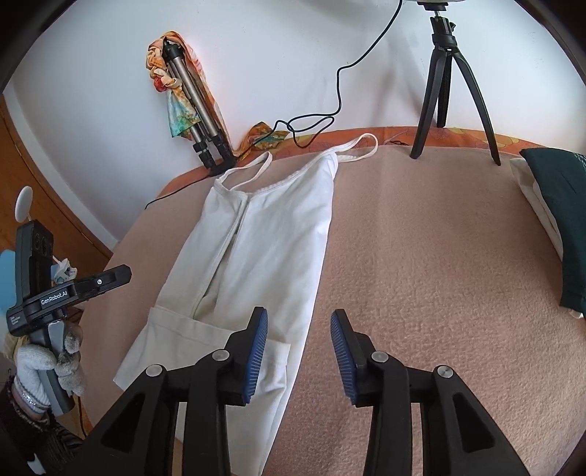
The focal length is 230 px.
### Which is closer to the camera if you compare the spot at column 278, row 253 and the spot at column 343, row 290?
The spot at column 343, row 290

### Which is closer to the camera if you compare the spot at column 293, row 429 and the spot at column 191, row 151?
The spot at column 293, row 429

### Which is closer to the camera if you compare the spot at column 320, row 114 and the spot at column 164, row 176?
The spot at column 320, row 114

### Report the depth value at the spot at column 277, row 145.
Approx. 0.401 m

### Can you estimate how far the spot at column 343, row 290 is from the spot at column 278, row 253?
Approx. 0.068 m

